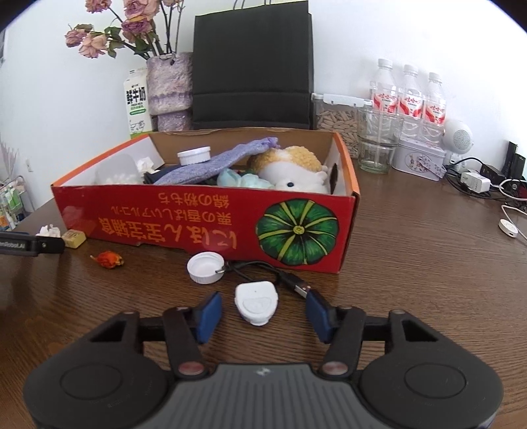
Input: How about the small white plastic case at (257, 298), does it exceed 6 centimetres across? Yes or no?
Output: no
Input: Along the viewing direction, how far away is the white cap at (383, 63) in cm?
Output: 37.3
